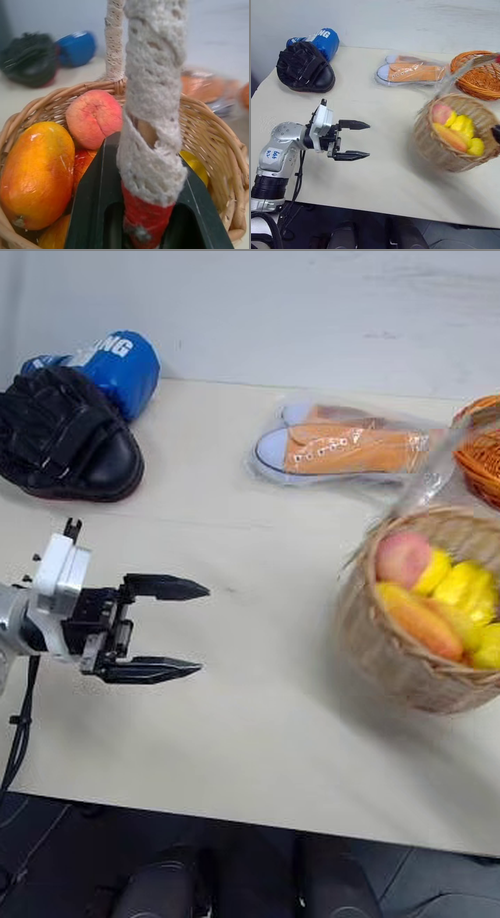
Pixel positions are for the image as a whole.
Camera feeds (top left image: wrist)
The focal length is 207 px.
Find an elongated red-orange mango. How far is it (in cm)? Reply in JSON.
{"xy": [37, 174], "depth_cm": 15.3}
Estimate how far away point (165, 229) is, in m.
0.061
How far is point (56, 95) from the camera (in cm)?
23.9
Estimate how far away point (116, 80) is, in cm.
26.1
